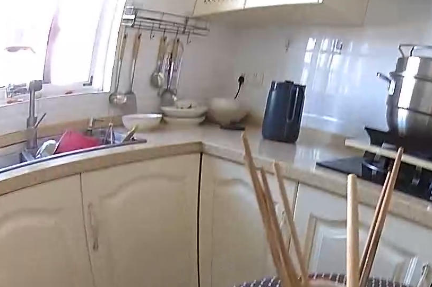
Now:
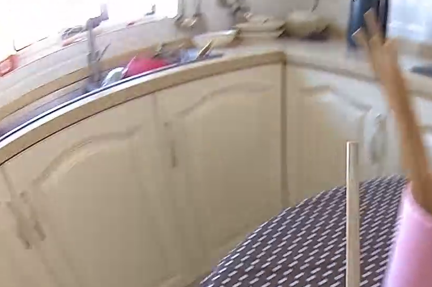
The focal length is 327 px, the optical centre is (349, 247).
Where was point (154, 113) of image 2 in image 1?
[80, 193]
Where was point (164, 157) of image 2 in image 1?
[87, 239]
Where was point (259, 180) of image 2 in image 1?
[174, 268]
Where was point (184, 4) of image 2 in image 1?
[119, 79]
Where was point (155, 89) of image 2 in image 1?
[82, 170]
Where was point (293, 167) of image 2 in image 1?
[206, 257]
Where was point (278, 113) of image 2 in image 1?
[194, 203]
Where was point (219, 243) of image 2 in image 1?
out of view
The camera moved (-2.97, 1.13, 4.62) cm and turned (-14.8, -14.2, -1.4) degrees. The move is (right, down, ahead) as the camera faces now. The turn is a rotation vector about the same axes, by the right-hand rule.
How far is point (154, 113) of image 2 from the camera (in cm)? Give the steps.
Same point in image 1: (80, 193)
Lens distortion: too large to triangulate
Estimated depth ≈ 65.2 cm
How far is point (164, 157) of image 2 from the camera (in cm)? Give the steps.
Same point in image 1: (87, 239)
Lens distortion: too large to triangulate
Estimated depth ≈ 74.0 cm
